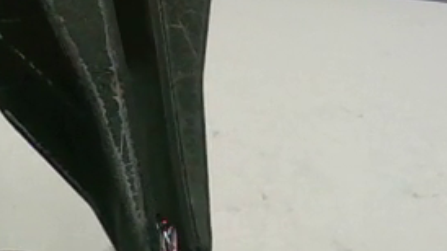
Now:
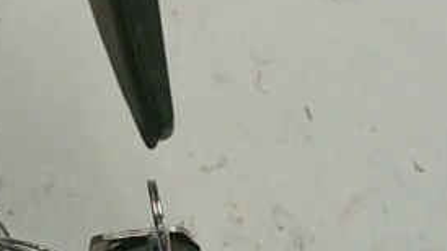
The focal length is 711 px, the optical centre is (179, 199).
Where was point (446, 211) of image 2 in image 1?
out of view
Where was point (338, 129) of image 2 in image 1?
out of view
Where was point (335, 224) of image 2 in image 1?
out of view
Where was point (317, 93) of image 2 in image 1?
out of view
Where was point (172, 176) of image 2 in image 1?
out of view
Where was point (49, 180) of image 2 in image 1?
out of view
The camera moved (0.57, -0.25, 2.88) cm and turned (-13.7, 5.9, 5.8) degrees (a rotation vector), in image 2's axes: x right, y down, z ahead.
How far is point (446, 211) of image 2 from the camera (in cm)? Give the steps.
In image 1: out of view, so can't triangulate
Estimated depth ≈ 51.9 cm
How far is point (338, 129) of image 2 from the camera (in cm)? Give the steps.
In image 1: out of view, so can't triangulate
Estimated depth ≈ 52.3 cm
